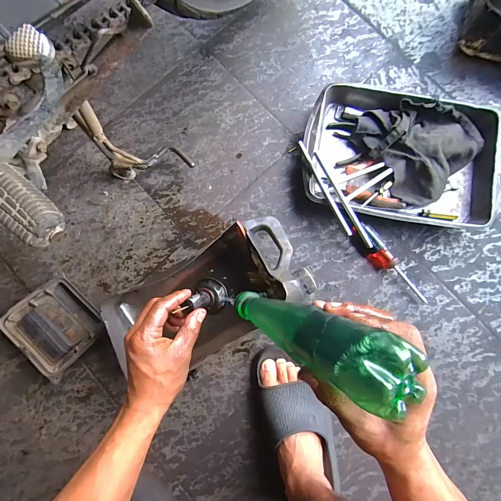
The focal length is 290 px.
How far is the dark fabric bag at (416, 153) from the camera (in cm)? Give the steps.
Edge pixels: (358, 117), (443, 191)
Real span ~ 21.7 cm
Apparent span = sqrt((443 - 358)**2 + (191 - 117)**2) = 113 px
Distance = focal length * real span / apparent span = 290 * 21.7 / 113 = 55.7 cm
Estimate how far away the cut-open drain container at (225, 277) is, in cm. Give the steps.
Edge pixels: (114, 353), (293, 249)
Real span ~ 36.0 cm
Apparent span = sqrt((293 - 114)**2 + (353 - 249)**2) = 207 px
Distance = focal length * real span / apparent span = 290 * 36.0 / 207 = 50.4 cm
